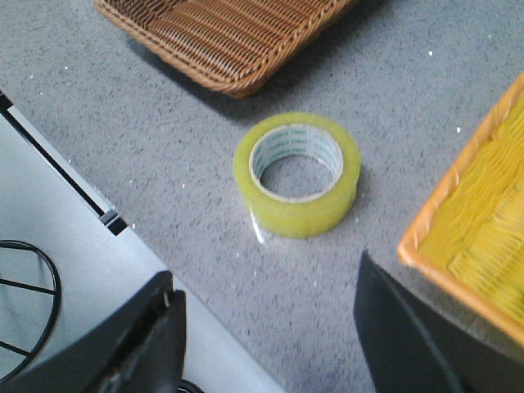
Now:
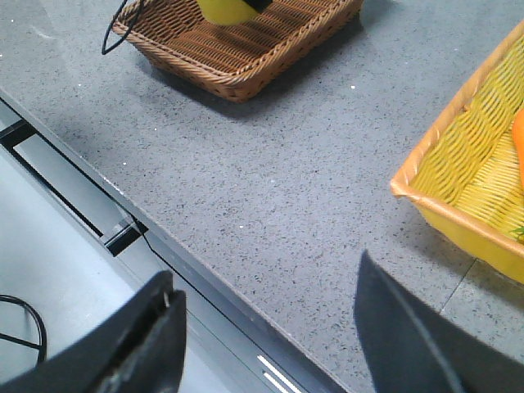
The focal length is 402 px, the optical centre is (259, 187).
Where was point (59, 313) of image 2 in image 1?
[71, 261]
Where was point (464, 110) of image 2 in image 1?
[490, 139]
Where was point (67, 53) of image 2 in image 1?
[53, 25]
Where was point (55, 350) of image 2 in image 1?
[69, 298]
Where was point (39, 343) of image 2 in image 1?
[54, 289]
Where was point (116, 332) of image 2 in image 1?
on the gripper
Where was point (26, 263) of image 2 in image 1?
[36, 209]
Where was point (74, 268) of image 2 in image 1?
[83, 216]
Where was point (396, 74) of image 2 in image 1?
[418, 68]
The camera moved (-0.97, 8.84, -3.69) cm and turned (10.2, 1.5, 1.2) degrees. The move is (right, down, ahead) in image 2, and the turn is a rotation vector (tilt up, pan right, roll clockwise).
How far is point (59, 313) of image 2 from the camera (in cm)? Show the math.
Match in image 1: (71, 261)
Lens distortion: small
Corrected for the turn = (71, 261) rotated by (-10.2, -1.5, -1.2) degrees = (50, 344)
Parallax in y = 344 - 313 = 31 px
Pixels from centre = 344 - 187 = 157 px
Depth = (focal length * move down - pixels from centre * move ahead) / parallax = (402 * 8.84 - 157 * (-3.69)) / 31 = (3553.68 - (-579.33)) / 31 = 4133.01 / 31 = 133.3 cm
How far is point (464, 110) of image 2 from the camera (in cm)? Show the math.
Match in image 1: (490, 139)
Lens distortion: small
Corrected for the turn = (490, 139) rotated by (-10.2, -1.5, -1.2) degrees = (475, 206)
Parallax in y = 206 - 110 = 96 px
Pixels from centre = 206 - 187 = 19 px
Depth = (focal length * move down - pixels from centre * move ahead) / parallax = (402 * 8.84 - 19 * (-3.69)) / 96 = (3553.68 - (-70.11)) / 96 = 3623.79 / 96 = 37.7 cm
